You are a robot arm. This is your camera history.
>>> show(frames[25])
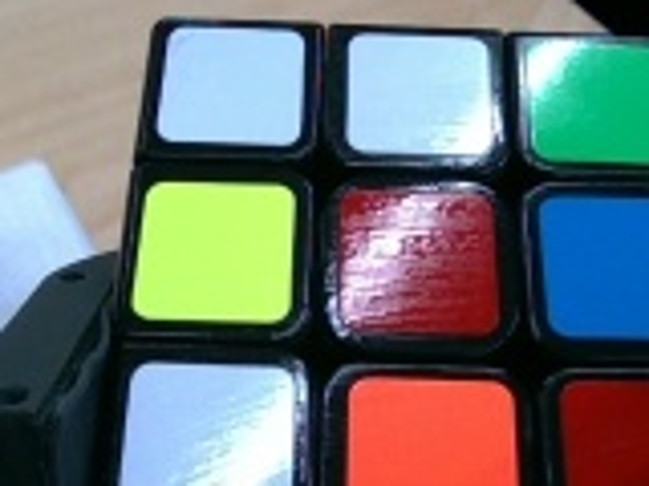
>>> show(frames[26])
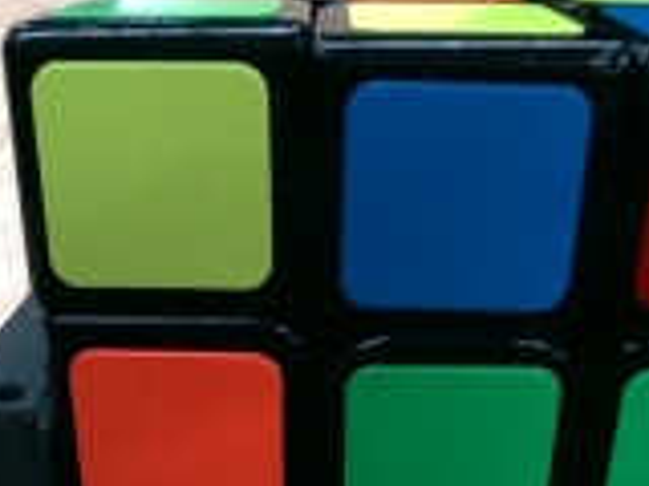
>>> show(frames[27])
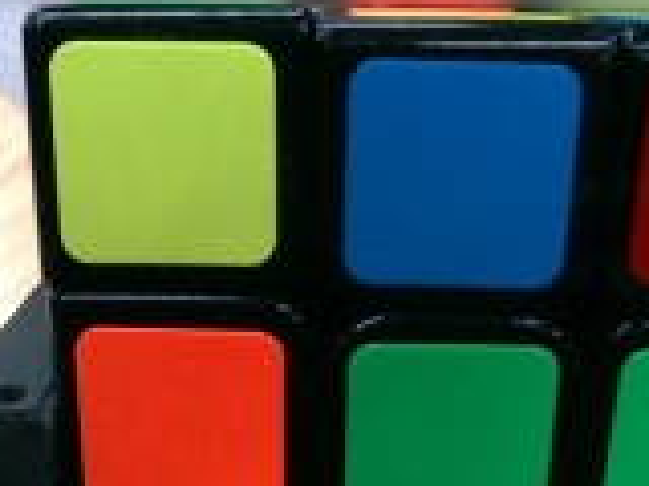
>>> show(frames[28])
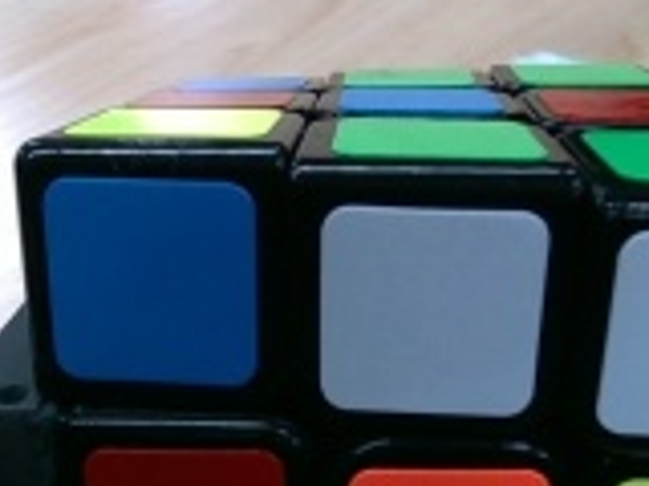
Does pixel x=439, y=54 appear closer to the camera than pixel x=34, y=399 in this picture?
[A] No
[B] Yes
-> [A]
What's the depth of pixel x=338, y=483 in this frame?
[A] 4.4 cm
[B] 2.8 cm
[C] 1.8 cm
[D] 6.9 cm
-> [D]
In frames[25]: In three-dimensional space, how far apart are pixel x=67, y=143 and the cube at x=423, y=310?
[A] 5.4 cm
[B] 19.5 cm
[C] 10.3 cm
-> [B]
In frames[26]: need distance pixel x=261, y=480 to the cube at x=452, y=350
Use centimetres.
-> 1.9 cm
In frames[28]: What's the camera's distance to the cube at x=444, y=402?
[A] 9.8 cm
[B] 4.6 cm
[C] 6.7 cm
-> [C]
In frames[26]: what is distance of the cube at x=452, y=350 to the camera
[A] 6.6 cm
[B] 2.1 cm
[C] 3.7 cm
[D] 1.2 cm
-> [A]
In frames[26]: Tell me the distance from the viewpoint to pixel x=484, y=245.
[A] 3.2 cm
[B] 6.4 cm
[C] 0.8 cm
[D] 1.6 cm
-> [B]
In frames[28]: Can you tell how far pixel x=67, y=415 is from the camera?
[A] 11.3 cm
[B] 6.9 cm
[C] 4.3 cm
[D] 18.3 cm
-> [B]
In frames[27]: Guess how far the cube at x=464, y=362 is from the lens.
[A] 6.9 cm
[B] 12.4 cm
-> [A]
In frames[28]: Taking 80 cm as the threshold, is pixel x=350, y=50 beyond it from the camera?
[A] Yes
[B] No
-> [B]
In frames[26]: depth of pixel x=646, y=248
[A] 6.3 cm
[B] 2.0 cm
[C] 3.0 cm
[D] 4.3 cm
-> [A]
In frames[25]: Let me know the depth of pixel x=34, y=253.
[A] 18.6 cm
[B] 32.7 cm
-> [A]
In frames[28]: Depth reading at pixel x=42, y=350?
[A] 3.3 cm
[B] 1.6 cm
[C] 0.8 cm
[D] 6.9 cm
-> [D]
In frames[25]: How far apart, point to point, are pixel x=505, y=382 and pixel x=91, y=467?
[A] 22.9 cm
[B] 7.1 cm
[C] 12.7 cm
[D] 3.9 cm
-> [D]
